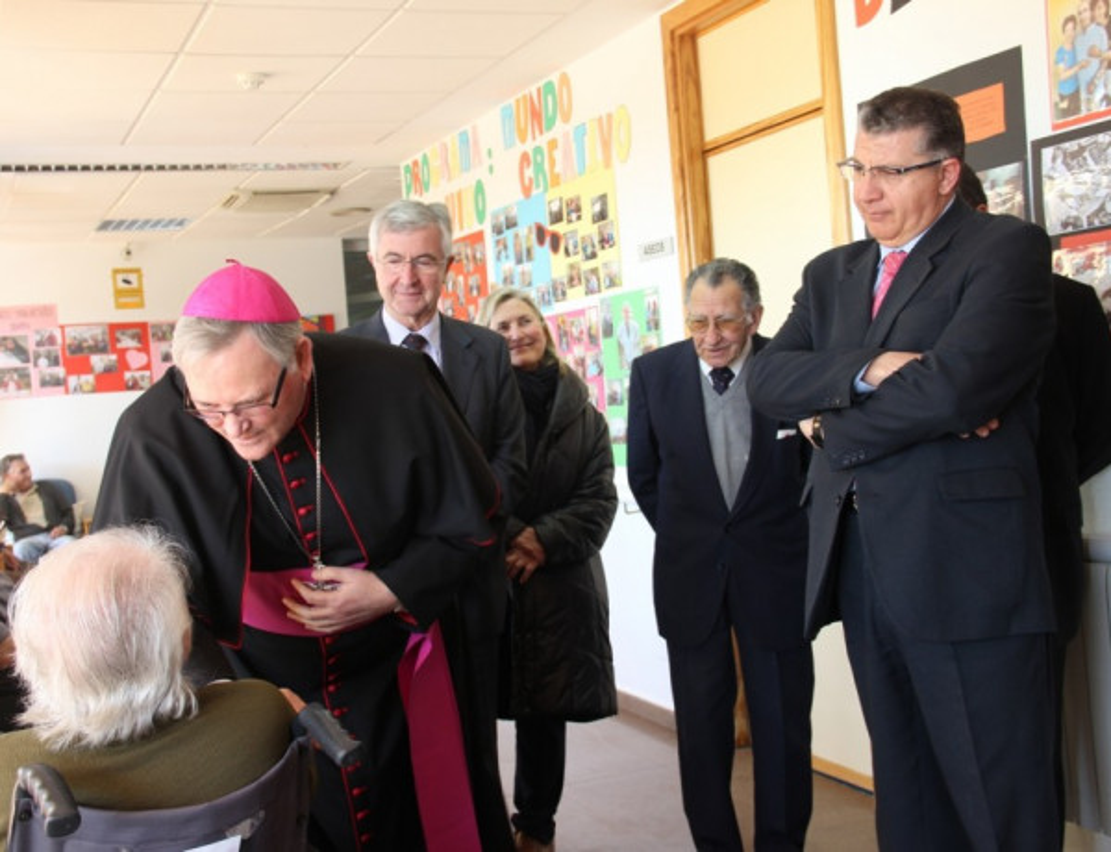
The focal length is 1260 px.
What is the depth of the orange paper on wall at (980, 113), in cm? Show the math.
Opposite edges: (977, 89), (990, 138)
Physical size ≈ 13.6 cm
Size in pixels = √((990 - 977)² + (138 - 89)²) = 51 px
Distance from the camera = focal length × physical size / size in pixels = 1260 × 13.6 / 51 = 336.0 cm
